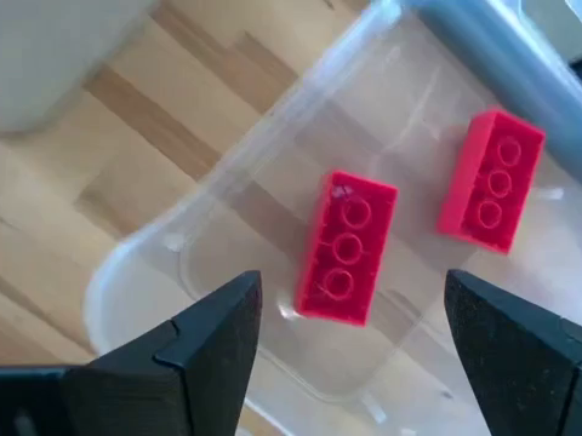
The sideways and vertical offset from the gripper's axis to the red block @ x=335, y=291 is 0.4 centimeters left and 3.5 centimeters down.
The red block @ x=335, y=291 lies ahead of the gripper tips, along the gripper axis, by 5.4 centimeters.
